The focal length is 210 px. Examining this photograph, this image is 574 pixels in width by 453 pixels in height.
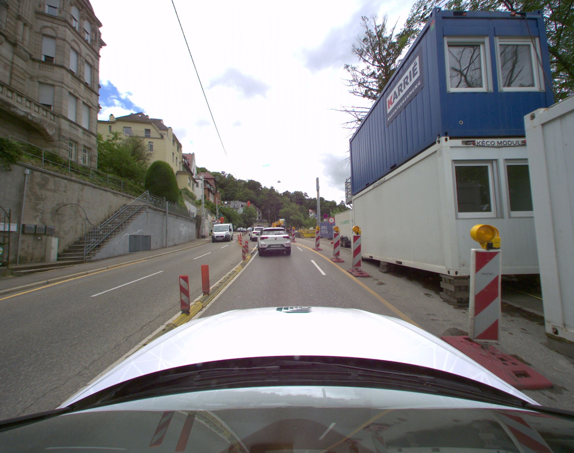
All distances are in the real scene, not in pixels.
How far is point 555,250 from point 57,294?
992cm

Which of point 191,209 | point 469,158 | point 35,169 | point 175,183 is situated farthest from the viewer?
point 191,209

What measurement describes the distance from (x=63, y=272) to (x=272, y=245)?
8.37 metres

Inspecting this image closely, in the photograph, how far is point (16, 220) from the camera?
890 centimetres

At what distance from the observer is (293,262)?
361 inches

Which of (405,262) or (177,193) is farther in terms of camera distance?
(177,193)

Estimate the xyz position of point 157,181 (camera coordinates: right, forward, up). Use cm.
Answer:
(-1292, 2075, 416)

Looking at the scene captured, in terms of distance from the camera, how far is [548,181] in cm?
265

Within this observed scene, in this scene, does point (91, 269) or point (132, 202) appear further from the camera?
point (132, 202)

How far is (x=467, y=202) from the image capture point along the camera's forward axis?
638cm

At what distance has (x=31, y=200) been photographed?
945cm

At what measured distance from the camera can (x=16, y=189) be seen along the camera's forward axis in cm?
888

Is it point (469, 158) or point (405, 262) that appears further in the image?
point (405, 262)

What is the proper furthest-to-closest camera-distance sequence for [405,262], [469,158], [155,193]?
[155,193] → [405,262] → [469,158]

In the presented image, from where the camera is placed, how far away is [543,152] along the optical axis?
8.83 feet

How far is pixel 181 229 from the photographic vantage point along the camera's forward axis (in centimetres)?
2198

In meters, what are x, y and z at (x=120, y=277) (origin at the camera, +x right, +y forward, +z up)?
(-5.98, 7.52, -1.81)

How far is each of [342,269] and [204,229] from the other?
28.1m

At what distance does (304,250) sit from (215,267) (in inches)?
255

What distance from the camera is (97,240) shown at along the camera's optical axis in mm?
11507

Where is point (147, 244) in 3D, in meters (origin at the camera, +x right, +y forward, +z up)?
(-10.40, 15.54, -1.39)

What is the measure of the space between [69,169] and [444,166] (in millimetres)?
17424

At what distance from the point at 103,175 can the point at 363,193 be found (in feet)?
54.7
